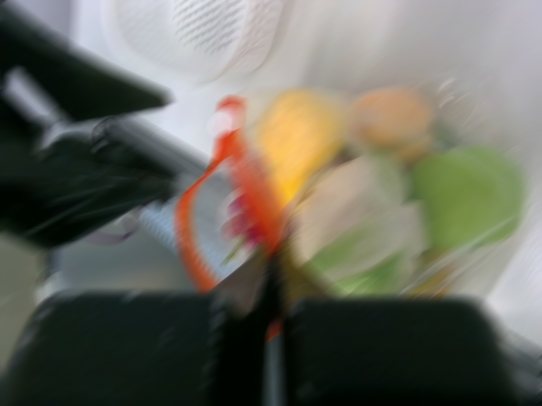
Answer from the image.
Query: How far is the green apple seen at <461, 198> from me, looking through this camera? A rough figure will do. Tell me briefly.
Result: It's about 278 millimeters away.
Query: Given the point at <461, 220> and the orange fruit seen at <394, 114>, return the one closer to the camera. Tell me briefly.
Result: The point at <461, 220>, it seems.
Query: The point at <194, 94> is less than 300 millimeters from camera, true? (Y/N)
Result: N
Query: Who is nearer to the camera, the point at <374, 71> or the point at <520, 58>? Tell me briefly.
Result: The nearer one is the point at <520, 58>.
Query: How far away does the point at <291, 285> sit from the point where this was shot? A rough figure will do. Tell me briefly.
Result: 87 millimeters or so.
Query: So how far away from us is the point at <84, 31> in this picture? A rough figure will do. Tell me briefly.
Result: It's roughly 618 millimeters from the lens.
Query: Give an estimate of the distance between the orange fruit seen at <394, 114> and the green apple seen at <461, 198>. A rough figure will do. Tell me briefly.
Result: Best guess: 103 millimeters.
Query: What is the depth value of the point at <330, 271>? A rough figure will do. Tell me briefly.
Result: I'd estimate 194 millimeters.
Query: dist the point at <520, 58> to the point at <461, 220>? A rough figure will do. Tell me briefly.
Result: That's roughly 142 millimeters.
